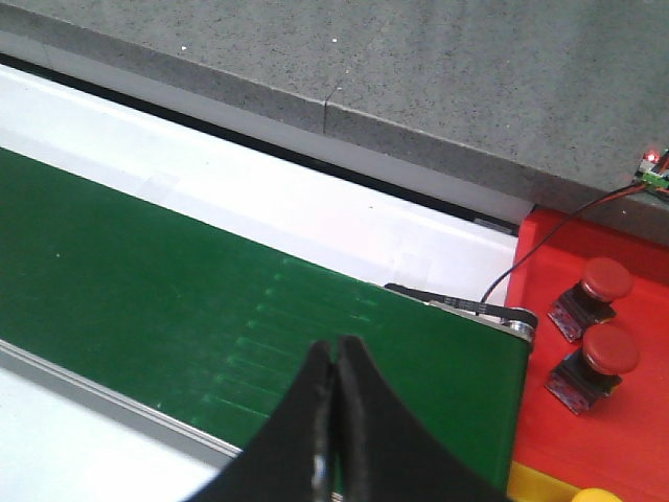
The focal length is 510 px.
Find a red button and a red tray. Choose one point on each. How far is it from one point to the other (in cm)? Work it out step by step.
Red button: pixel (609, 349), depth ≈ 36.2 cm
Red tray: pixel (612, 449), depth ≈ 39.3 cm
Offset in the image plane ≈ 8.4 cm
Depth offset = 39.3 − 36.2 = 3.1 cm
Straight-line distance = √(offset in the image plane² + depth offset²) = √(8.4² + 3.1²) = 9.0 cm
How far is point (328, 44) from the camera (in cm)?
56.1
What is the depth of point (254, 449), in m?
0.07
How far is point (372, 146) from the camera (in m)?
0.51
